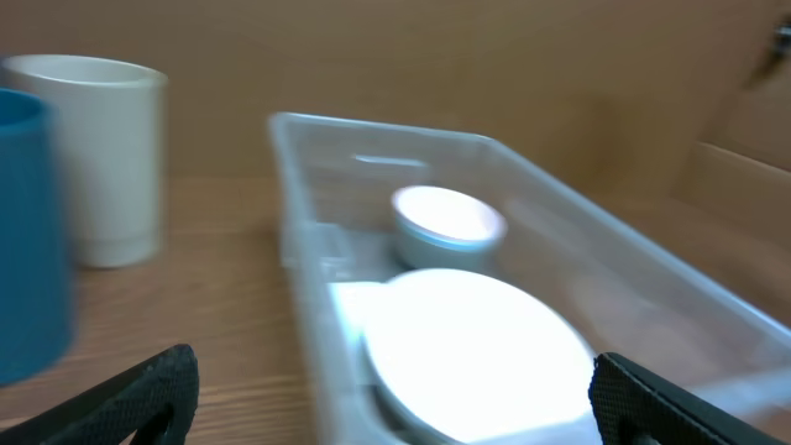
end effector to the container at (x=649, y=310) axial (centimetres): 18
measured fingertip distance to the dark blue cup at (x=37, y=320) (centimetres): 27
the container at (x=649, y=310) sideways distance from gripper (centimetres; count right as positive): 20
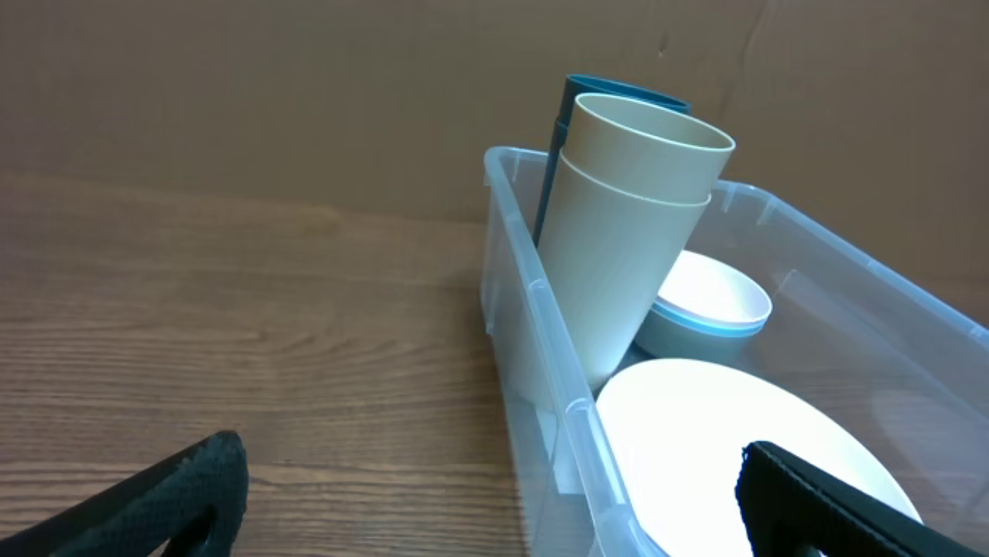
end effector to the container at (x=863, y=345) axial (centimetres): 23
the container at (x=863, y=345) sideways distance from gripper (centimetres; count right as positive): 26
